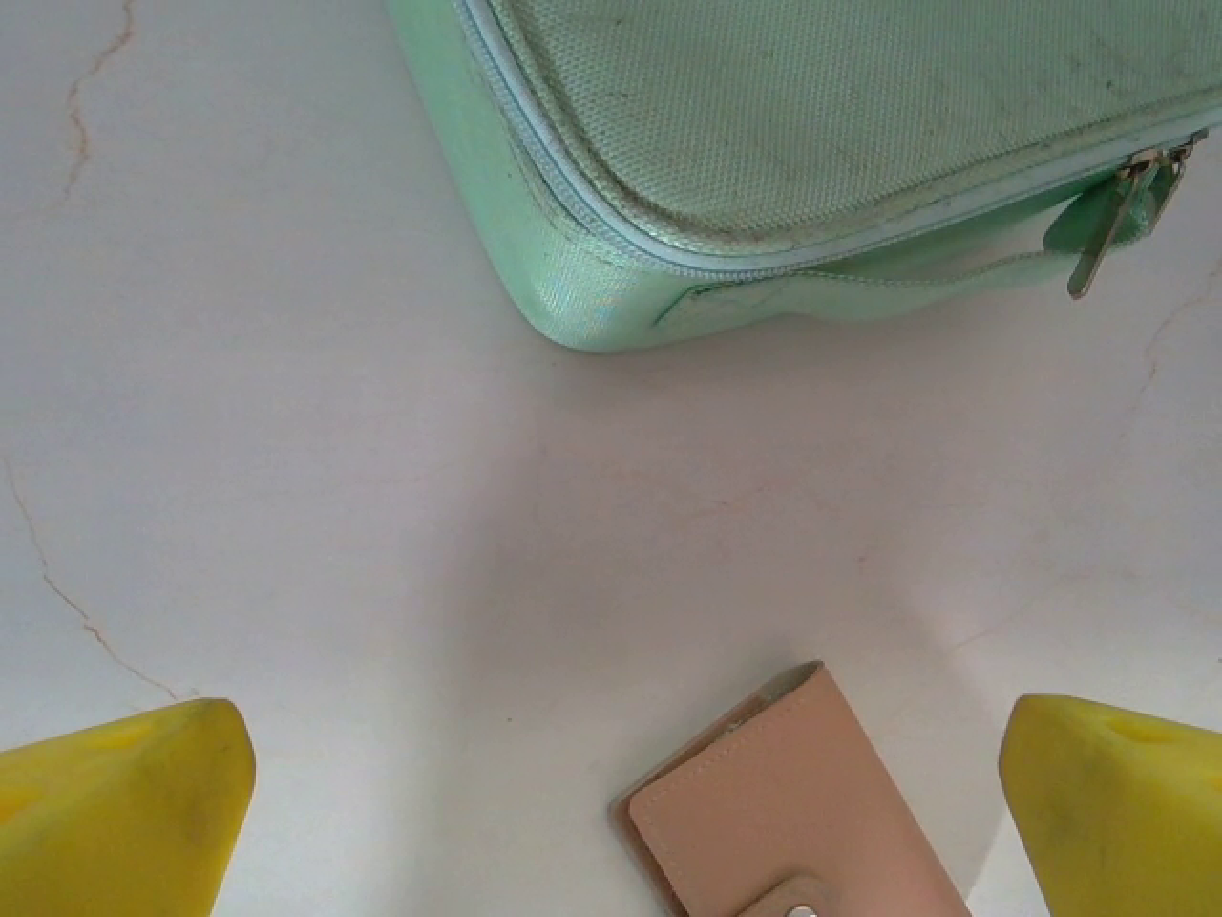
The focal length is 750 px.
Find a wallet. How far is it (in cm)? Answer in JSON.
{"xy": [778, 816], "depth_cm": 21.2}
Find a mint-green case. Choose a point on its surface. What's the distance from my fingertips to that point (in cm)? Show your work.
Where the fingertips would meet: pixel (624, 736), depth: about 9.4 cm
Mint-green case: pixel (676, 167), depth: about 15.4 cm
Forward = object depth - fingertip depth = 15.4 - 9.4 = 6.0 cm
Right of the fingertips: about 1.2 cm
Down from the fingertips: about -9.5 cm
Distance = sqrt(forward^2 + right^2 + down^2) = sqrt(6.0^2 + 1.2^2 + (-9.5)^2) = 11.3 cm
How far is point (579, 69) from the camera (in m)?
0.153
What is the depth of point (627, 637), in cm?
23.1
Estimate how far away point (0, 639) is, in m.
0.197
